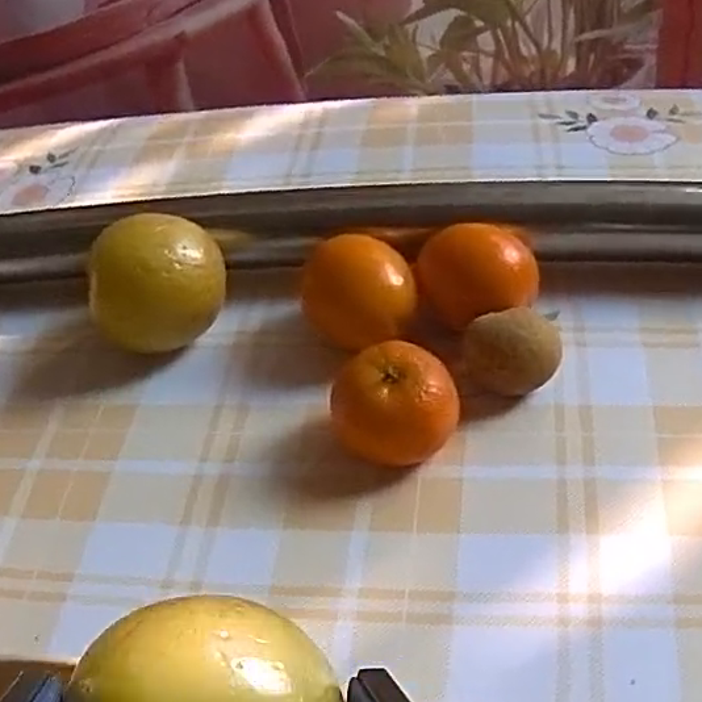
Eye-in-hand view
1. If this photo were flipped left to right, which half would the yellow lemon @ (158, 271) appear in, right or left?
right
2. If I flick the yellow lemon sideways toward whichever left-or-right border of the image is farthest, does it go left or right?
right
